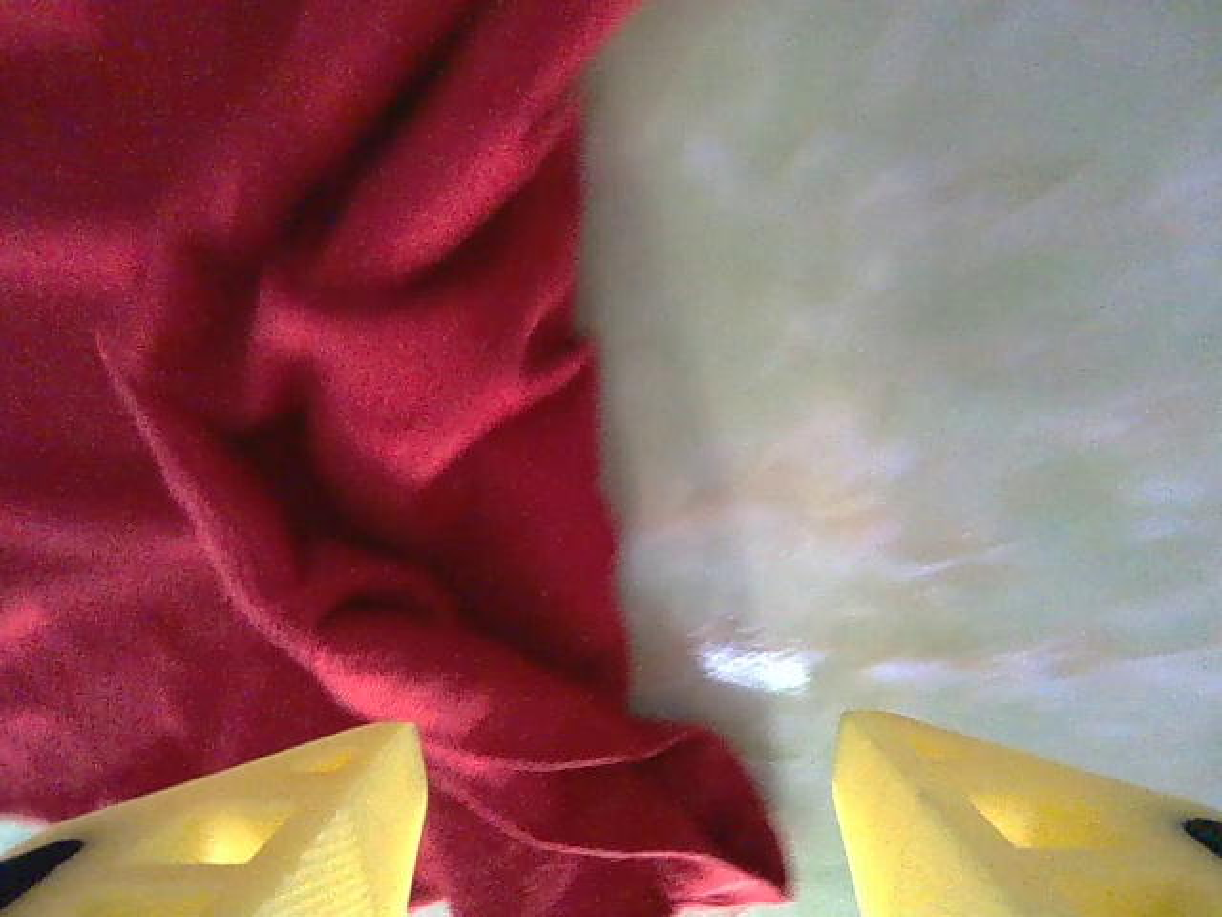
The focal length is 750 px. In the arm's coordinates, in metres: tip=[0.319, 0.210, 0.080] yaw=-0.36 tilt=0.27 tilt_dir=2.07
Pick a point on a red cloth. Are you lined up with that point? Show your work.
Red cloth: at (302, 511)
Going straight down, the gripper lands at: (690, 555)
Offset right in the image ≈ -0.068 m
Offset up in the image ≈ 0.017 m
Image right, in the arm's axes = (cos(yaw), sin(yaw)) = (cos(-0.36), sin(-0.36)) = (0.936, -0.352)
Image up, in the arm's axes = (-sin(yaw), cos(yaw)) = (0.352, 0.936)
Move = offset right × image right + offset up × image up = -0.068 × (0.936, -0.352) + 0.017 × (0.352, 0.936) = (-0.058, 0.040) m
Goal = tip + move = (0.319, 0.210) + (-0.058, 0.040) = (0.261, 0.250) m
Length of the move = √((-0.058)² + 0.040²) = 0.070 m
Lined up (within 0.02 m)? 0.070 ≥ 0.02, so no
